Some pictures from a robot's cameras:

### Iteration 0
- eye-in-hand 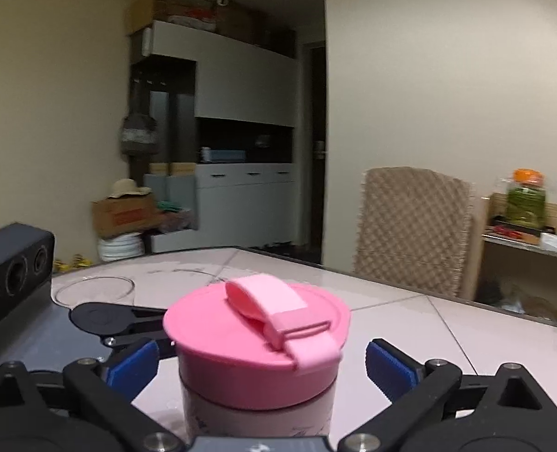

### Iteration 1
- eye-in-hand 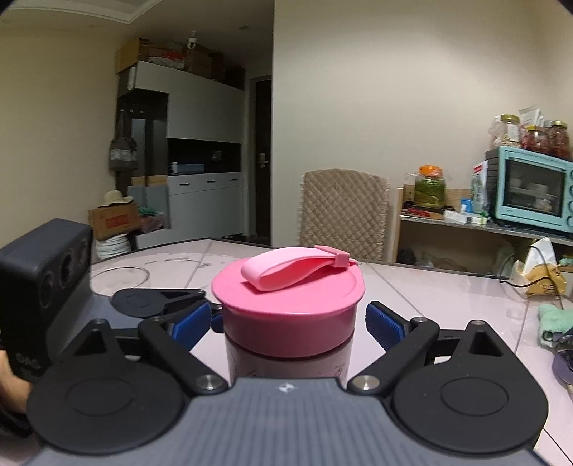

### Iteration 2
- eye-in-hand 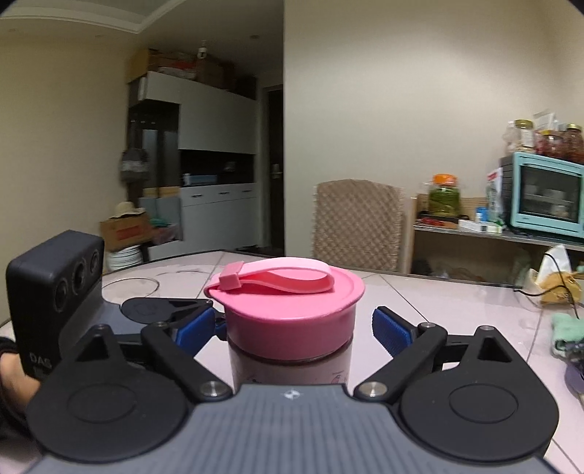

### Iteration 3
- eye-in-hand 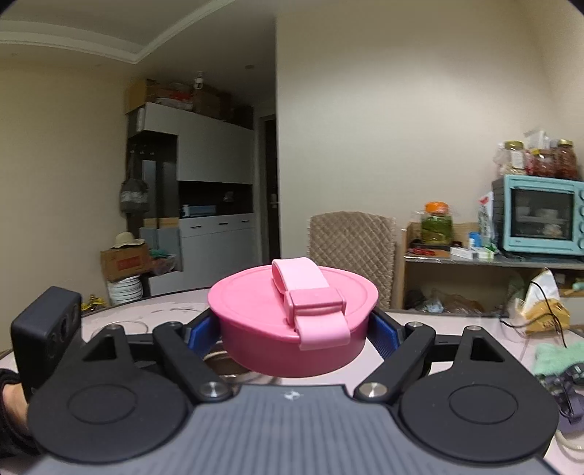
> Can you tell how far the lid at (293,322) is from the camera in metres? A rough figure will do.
0.1 meters
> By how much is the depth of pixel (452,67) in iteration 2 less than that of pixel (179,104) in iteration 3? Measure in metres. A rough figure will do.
1.2 meters
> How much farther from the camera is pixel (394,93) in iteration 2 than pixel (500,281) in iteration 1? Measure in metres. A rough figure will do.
0.7 meters
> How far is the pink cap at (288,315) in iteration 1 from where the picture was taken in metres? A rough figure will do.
0.1 meters
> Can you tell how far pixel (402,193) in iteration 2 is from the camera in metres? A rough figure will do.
1.1 meters
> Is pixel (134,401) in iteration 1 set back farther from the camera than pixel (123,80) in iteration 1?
no
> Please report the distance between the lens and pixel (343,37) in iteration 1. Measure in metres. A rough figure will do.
1.1 meters
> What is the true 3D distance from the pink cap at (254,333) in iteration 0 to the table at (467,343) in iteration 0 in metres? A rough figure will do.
0.4 meters
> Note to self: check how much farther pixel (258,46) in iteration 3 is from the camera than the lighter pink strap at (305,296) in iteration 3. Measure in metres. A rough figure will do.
1.6 meters
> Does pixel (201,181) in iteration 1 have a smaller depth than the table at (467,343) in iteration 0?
no
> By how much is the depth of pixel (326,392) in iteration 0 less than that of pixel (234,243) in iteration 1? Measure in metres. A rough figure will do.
0.6 meters
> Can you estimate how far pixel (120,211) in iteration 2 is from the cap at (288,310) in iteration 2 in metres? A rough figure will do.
2.3 meters
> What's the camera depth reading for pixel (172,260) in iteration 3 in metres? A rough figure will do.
2.2 meters
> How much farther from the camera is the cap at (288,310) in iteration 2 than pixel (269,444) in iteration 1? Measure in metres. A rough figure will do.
0.1 meters
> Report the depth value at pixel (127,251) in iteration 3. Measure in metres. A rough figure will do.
1.9 meters
